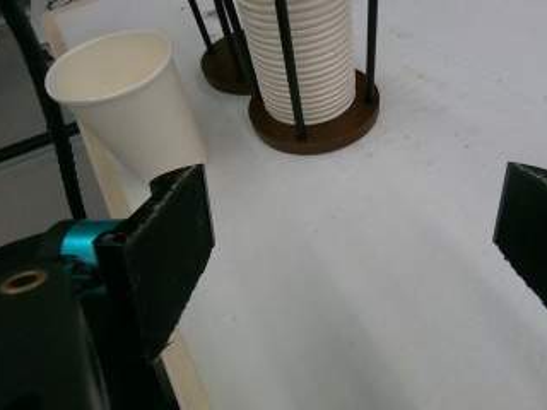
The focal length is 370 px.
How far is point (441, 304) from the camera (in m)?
0.197
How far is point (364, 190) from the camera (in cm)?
25.1
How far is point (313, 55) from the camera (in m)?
0.240
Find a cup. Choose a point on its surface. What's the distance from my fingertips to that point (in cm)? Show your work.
Where the fingertips would meet: at (353, 226), depth ~ 11.2 cm
Cup: at (123, 94), depth ~ 19.6 cm
Forward = object depth - fingertip depth = 19.6 - 11.2 = 8.4 cm
Right of the fingertips ~ -11.5 cm
Down from the fingertips ~ -6.5 cm
Total distance = sqrt(forward**2 + right**2 + down**2) = sqrt(8.4**2 + (-11.5)**2 + (-6.5)**2) = 15.7 cm
